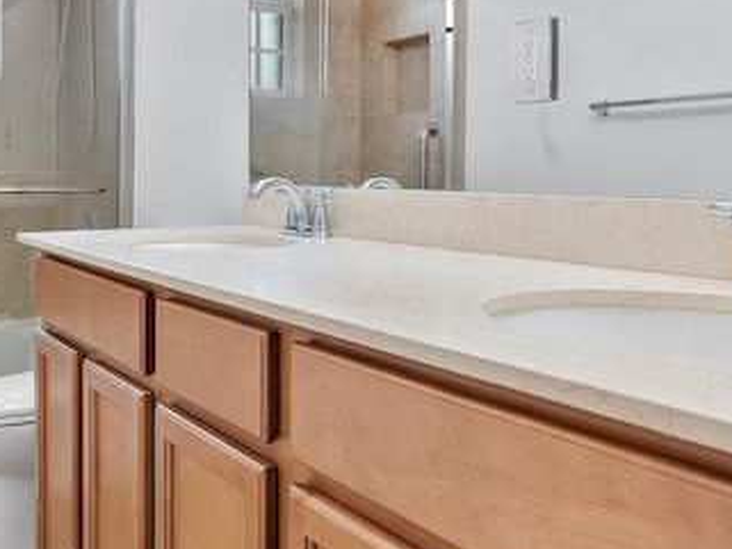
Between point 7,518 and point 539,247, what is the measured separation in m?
1.47

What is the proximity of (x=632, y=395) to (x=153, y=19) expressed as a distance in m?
2.33

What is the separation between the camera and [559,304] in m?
1.01

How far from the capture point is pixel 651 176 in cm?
116

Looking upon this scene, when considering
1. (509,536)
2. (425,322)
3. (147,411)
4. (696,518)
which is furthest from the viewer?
(147,411)

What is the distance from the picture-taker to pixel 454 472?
2.27 ft

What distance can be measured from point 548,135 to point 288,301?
63 centimetres

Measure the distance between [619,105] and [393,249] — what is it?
1.65 ft

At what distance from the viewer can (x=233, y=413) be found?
3.32ft

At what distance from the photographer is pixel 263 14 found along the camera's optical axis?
1963 mm

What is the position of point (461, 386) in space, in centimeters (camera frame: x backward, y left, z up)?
(-70, -8, -9)

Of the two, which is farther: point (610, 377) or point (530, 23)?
point (530, 23)

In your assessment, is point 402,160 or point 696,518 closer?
point 696,518

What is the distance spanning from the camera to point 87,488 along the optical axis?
4.81 feet

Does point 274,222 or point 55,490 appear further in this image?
point 274,222

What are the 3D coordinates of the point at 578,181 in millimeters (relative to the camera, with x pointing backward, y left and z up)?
(-1269, -328, 147)

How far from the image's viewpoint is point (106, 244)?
1.58 m

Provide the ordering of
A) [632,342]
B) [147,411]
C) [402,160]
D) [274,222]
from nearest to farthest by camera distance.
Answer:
[632,342], [147,411], [402,160], [274,222]

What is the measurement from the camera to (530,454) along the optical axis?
0.62 meters

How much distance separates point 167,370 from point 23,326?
1759mm

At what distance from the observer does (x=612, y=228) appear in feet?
3.95

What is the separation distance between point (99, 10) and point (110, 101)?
0.31m

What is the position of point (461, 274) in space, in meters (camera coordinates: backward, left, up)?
(-1.15, -0.13, 0.00)
